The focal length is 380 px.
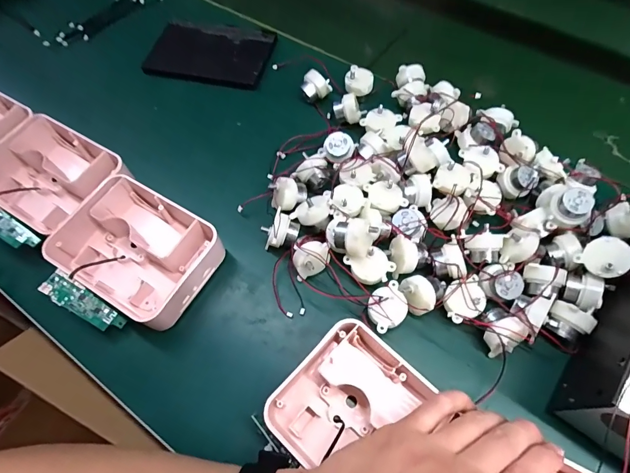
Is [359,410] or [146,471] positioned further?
[359,410]

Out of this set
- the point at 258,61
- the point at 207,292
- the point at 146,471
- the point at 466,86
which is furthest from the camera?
the point at 466,86

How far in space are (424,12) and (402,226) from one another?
389 millimetres

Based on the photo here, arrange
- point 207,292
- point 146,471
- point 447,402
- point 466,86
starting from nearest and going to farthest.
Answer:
point 146,471
point 447,402
point 207,292
point 466,86

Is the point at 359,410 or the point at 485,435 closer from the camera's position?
the point at 485,435

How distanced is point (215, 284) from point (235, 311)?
0.116 feet

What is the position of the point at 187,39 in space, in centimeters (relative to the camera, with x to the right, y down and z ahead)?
(-16.5, -25.3, 49.2)

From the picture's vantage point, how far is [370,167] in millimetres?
377

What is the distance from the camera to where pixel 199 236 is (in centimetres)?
34.5

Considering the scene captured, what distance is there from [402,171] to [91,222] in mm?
298

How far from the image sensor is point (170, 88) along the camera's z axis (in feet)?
1.495

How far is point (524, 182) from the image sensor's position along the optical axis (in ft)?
1.173

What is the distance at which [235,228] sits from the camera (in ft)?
1.292

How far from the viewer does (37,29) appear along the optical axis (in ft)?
1.632

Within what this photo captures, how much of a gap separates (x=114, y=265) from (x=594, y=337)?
1.345 ft

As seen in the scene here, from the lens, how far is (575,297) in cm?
31.7

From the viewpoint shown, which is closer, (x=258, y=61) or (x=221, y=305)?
(x=221, y=305)

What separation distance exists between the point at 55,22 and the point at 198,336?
47.7 cm

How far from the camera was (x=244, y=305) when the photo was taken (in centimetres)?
34.3

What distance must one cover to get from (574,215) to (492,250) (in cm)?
7.1

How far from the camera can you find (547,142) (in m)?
0.520

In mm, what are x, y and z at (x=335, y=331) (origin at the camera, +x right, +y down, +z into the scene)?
(16, 72, 291)

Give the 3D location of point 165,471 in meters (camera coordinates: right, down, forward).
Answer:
(-0.087, 0.136, 0.221)
